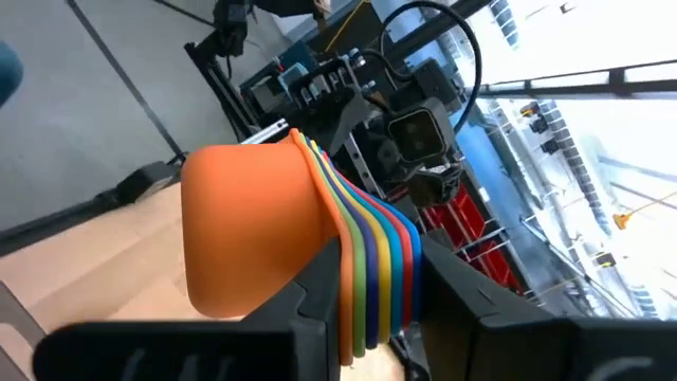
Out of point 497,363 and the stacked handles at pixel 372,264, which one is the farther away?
The stacked handles at pixel 372,264.
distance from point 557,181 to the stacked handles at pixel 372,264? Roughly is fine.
Roughly 494 centimeters.
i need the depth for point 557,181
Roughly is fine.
Roughly 422 centimeters.
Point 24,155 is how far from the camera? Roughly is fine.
Roughly 134 centimeters.
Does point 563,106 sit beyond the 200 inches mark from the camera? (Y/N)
N.
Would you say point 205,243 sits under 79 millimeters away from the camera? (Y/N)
N.
